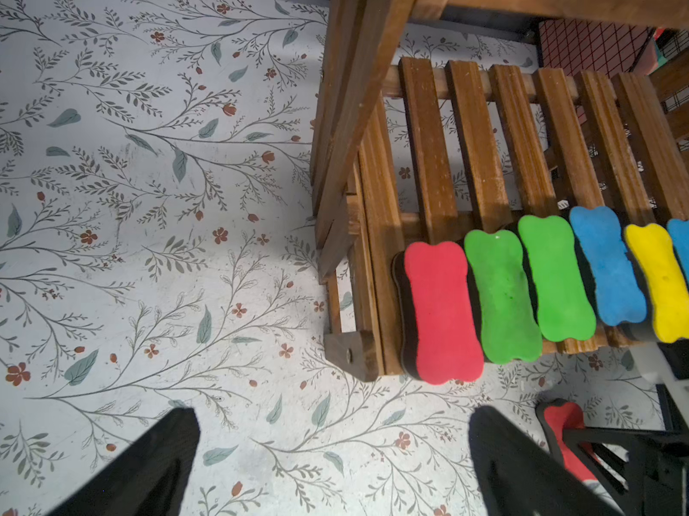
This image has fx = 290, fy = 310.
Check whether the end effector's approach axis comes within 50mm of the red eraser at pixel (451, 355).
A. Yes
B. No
B
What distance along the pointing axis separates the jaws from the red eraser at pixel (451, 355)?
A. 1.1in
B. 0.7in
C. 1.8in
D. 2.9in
C
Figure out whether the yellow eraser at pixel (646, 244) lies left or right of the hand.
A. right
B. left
A
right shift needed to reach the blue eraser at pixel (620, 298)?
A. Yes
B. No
A
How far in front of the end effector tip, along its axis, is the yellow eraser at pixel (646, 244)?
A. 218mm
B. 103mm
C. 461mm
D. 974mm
B
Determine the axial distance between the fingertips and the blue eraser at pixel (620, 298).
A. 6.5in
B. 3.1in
B
